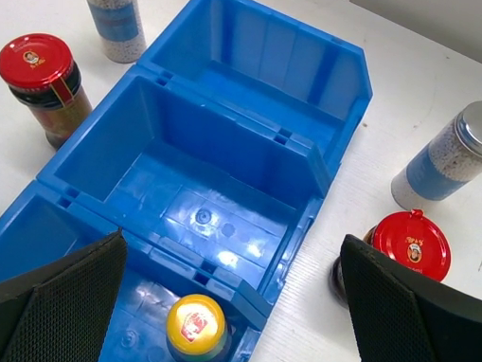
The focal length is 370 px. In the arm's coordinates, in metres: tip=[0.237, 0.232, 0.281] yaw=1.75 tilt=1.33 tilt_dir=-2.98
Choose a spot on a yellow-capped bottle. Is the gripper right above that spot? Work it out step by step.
Yellow-capped bottle: at (197, 328)
Going straight down, the gripper lands at: (223, 311)
Offset right in the image ≈ -0.016 m
Offset up in the image ≈ -0.025 m
Image right, in the arm's axes = (cos(yaw), sin(yaw)) = (cos(1.75), sin(1.75)) = (-0.178, 0.984)
Image up, in the arm's axes = (-sin(yaw), cos(yaw)) = (-0.984, -0.178)
Move = offset right × image right + offset up × image up = -0.016 × (-0.178, 0.984) + (-0.025) × (-0.984, -0.178) = (0.027, -0.011) m
New position = tip + move = (0.237, 0.232) + (0.027, -0.011) = (0.264, 0.221) m
Length of the move = √(0.027² + (-0.011)²) = 0.029 m
Lined up (within 0.02 m)? 0.029 ≥ 0.02, so no
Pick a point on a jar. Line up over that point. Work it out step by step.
Jar: at (37, 67)
Going straight down, the gripper lands at: (223, 311)
Offset right in the image ≈ -0.181 m
Offset up in the image ≈ 0.205 m
Image right, in the arm's axes = (cos(yaw), sin(yaw)) = (cos(1.75), sin(1.75)) = (-0.178, 0.984)
Image up, in the arm's axes = (-sin(yaw), cos(yaw)) = (-0.984, -0.178)
Move = offset right × image right + offset up × image up = -0.181 × (-0.178, 0.984) + 0.205 × (-0.984, -0.178) = (-0.170, -0.215) m
New position = tip + move = (0.237, 0.232) + (-0.170, -0.215) = (0.067, 0.017) m
Length of the move = √((-0.170)² + (-0.215)²) = 0.274 m
Already lined up (within 0.02 m)? 0.274 ≥ 0.02, so no
